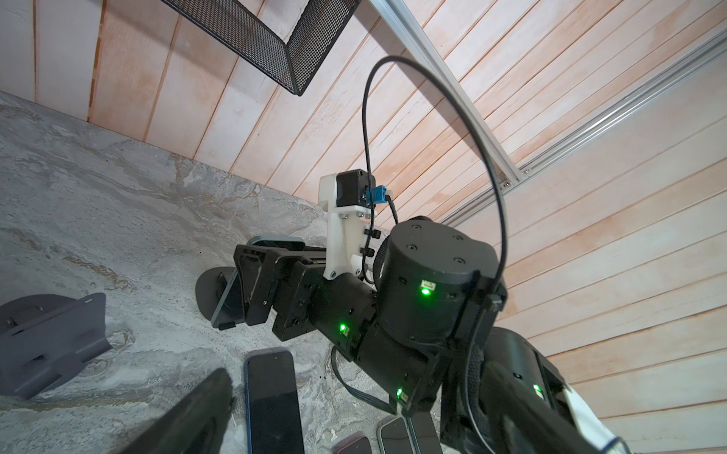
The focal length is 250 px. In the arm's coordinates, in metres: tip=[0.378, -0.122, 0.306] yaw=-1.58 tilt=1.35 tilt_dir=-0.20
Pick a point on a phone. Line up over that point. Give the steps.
Phone: pixel (271, 390)
Spot straight below the gripper: below the picture
Gap right in the picture ≈ 0.096 m
Gap up in the picture ≈ 0.085 m
Picture right, in the arm's axes = (cos(yaw), sin(yaw)) = (cos(-1.58), sin(-1.58)) = (-0.009, -1.000)
Picture up, in the arm's axes = (-sin(yaw), cos(yaw)) = (1.000, -0.009)
Move = gap right × picture right + gap up × picture up = 0.096 × (-0.009, -1.000) + 0.085 × (1.000, -0.009) = (0.084, -0.097) m
Goal = tip + move = (0.378, -0.122) + (0.084, -0.097) = (0.462, -0.219) m
Distance to move = √(0.084² + (-0.097)²) = 0.128 m
Lined up before the move (within 0.02 m)? 0.128 ≥ 0.02, so no
